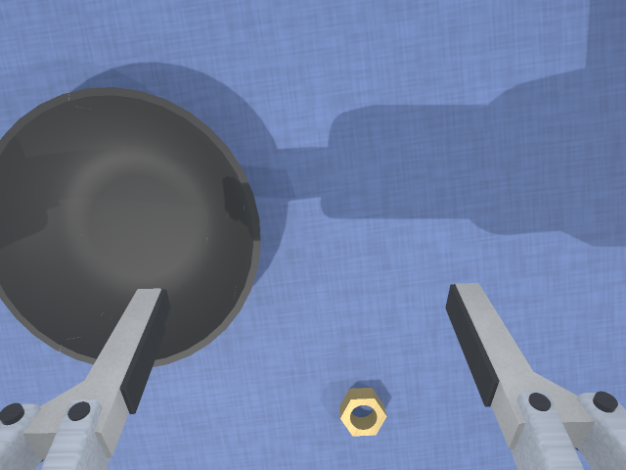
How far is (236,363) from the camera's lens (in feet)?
0.697

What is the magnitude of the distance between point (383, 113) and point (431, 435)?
0.160 metres

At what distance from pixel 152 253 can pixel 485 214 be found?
0.155m

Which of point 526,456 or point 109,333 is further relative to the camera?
point 109,333

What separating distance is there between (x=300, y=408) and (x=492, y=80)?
0.178 meters

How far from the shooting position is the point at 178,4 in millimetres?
184

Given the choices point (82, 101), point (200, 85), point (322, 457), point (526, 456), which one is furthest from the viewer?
point (322, 457)

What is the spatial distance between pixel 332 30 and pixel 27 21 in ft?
0.433

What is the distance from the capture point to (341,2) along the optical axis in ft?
0.602

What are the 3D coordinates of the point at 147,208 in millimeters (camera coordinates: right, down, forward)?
(-75, -12, 196)

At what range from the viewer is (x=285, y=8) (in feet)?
0.604

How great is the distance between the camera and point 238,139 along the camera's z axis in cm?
19.4

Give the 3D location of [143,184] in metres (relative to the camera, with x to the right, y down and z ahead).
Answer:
(-0.076, -0.023, 0.194)

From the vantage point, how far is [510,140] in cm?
19.2

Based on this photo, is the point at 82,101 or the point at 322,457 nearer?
the point at 82,101

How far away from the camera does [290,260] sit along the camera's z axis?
0.666 feet

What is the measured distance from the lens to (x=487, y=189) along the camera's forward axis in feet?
0.644

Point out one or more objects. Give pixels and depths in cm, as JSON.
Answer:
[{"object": "bowl", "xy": [122, 221], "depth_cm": 19.7}, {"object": "nut", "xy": [368, 421], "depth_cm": 21.2}]
